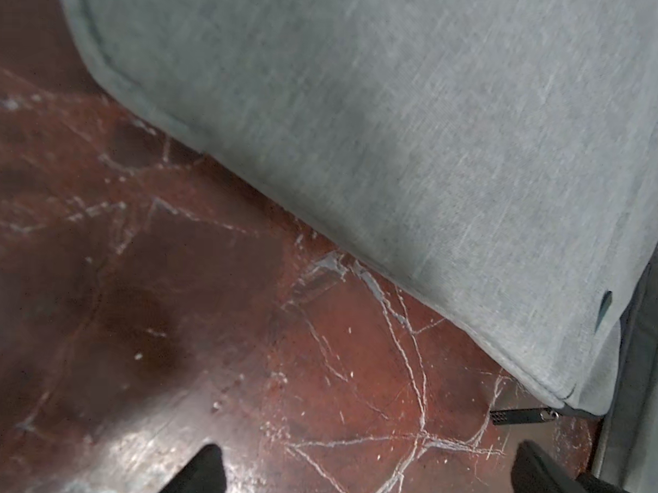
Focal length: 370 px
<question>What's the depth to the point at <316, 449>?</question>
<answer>0.146 m.</answer>
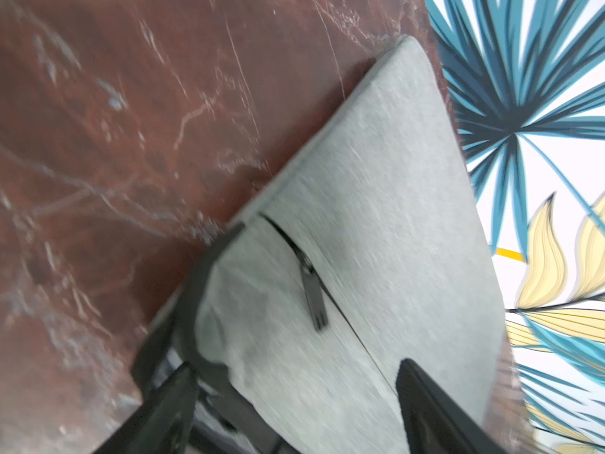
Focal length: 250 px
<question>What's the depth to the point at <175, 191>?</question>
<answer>0.133 m.</answer>
